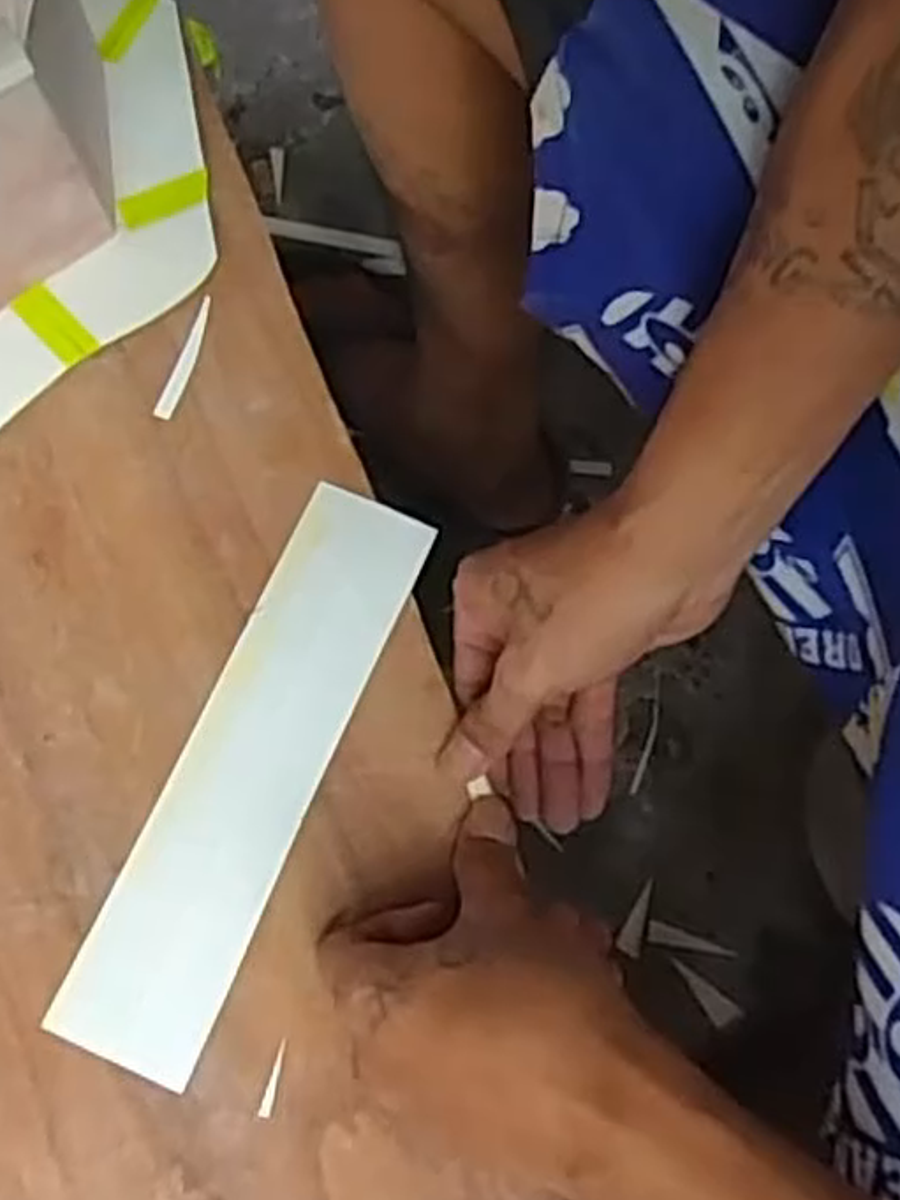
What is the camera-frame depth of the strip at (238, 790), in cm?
46.4
